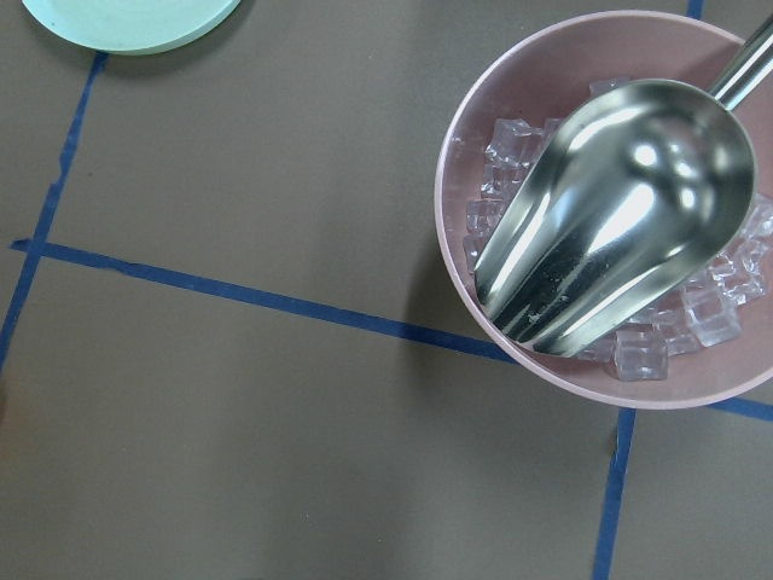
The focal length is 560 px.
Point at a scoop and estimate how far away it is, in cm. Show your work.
Pixel: (637, 190)
Edge pixels: (586, 103), (699, 267)
Size in pixels = √((699 - 586)² + (267 - 103)²) = 199 px
Real size ≈ 9.7 cm
Depth = focal length × real size / size in pixels = 560 × 9.7 / 199 = 27.3 cm
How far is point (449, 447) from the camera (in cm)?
35.0
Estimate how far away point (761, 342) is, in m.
0.28
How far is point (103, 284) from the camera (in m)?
0.37
